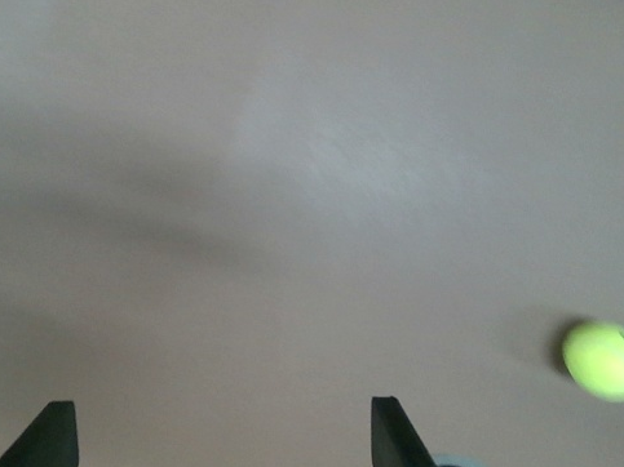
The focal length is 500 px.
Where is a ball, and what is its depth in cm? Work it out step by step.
Pixel: (607, 359)
Edges: (583, 389), (623, 328)
Size in the image = √((623 - 583)² + (389 - 328)²) = 73 px
Physical size ≈ 6.9 cm
Distance from the camera = focal length × physical size / size in the image = 500 × 6.9 / 73 = 47.3 cm
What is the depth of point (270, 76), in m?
0.473
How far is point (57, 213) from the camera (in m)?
0.495
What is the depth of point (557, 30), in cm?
46.2
